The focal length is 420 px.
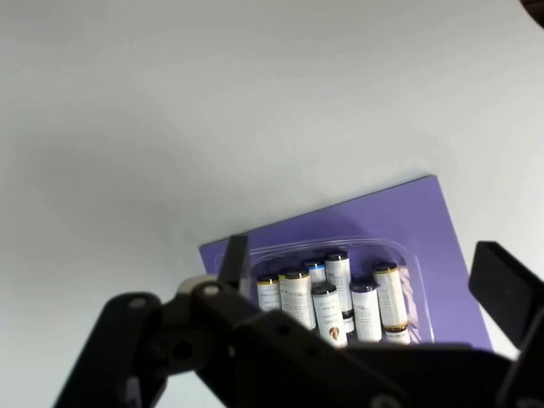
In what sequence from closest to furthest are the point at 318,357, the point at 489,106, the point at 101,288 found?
the point at 318,357 < the point at 489,106 < the point at 101,288

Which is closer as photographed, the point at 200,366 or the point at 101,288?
the point at 200,366

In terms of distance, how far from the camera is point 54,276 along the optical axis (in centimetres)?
50.3

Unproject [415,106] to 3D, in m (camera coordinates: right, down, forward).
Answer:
(0.139, -0.095, 0.398)

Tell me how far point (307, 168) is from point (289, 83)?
88 mm

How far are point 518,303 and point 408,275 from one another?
0.947 feet

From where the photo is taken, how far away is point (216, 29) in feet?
1.446

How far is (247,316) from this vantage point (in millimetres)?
99

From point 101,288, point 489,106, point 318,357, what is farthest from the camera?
point 101,288

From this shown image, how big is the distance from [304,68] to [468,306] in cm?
28.5

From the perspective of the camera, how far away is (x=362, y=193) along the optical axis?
415mm

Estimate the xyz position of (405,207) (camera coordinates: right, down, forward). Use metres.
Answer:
(0.131, 0.004, 0.404)

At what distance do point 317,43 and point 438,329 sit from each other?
30.9 centimetres

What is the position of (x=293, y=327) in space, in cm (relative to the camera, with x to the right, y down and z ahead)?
(0.5, 2.8, 9.3)

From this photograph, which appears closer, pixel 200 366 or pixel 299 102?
pixel 200 366

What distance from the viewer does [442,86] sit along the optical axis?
392mm

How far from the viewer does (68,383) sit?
8.3cm

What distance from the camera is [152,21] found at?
45.7 cm

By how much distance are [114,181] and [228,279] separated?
39.1cm

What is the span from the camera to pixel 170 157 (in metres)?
0.460

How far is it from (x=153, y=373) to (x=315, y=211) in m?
0.326

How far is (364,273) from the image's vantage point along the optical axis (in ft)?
1.367

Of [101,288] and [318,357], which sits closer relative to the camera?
[318,357]
